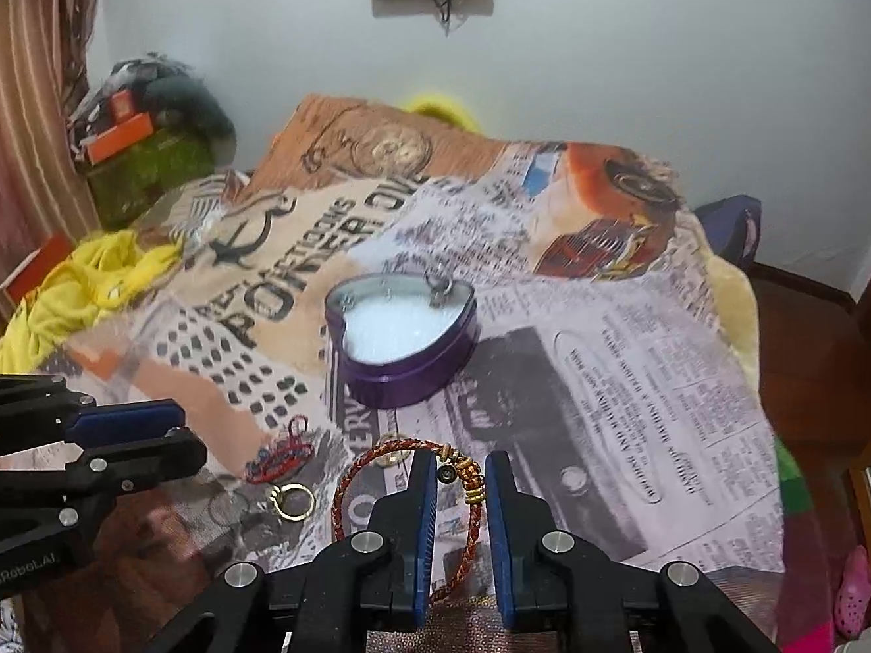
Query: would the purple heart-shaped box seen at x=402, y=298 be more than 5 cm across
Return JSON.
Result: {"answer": true}
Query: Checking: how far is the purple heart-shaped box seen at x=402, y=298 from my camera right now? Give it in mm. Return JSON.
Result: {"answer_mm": 264}
